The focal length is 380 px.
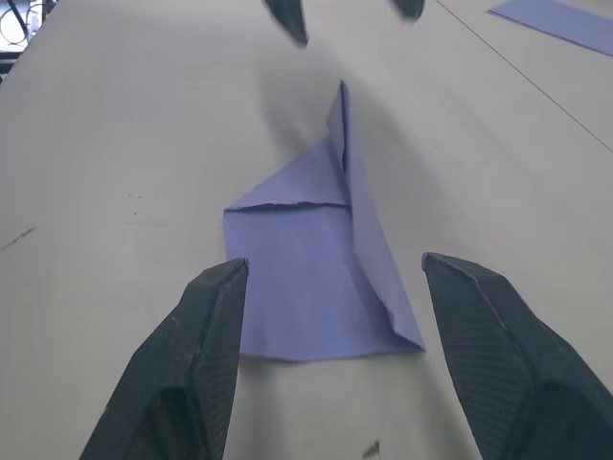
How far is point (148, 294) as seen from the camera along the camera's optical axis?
5.24 inches

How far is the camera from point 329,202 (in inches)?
6.76

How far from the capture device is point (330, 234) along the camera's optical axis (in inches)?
6.35

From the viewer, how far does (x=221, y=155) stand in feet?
0.618

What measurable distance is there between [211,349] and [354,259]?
99mm

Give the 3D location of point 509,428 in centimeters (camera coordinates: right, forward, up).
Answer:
(3.4, 6.2, -3.4)

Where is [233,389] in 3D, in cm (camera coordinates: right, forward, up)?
(-1.5, 7.9, -3.4)

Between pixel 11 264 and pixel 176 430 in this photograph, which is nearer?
pixel 176 430

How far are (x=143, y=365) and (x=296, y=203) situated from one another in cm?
11.6

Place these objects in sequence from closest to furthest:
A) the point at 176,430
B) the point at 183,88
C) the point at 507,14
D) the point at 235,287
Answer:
1. the point at 176,430
2. the point at 235,287
3. the point at 183,88
4. the point at 507,14

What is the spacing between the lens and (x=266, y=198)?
0.553 ft

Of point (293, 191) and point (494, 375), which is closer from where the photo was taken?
point (494, 375)

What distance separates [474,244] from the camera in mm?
175

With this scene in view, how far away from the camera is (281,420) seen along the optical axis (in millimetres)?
112

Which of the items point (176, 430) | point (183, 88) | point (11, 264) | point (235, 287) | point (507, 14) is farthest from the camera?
point (507, 14)

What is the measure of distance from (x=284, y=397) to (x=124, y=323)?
5.9cm

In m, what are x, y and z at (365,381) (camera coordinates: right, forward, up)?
(0.020, 0.124, -0.051)

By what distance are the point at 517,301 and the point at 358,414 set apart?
0.228 ft

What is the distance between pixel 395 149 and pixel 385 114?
3.6 cm

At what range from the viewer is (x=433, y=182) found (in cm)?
20.2

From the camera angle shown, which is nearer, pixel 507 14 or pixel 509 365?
pixel 509 365

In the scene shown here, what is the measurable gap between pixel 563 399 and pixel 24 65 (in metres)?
0.285

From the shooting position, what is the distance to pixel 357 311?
0.139 metres
